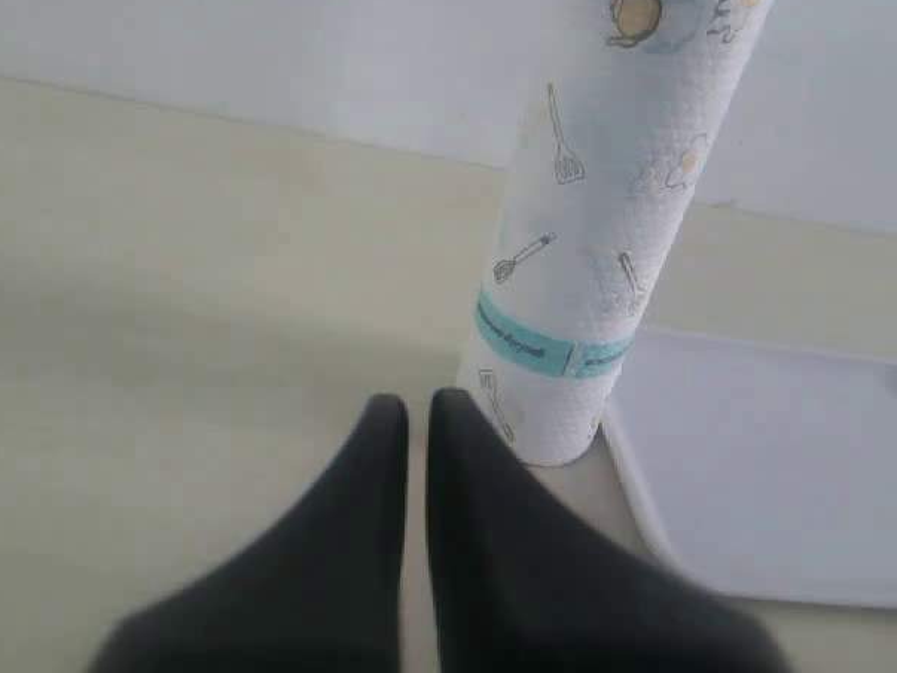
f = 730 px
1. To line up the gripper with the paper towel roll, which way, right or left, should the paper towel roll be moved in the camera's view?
Left.
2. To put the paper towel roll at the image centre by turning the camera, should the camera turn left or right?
Right.
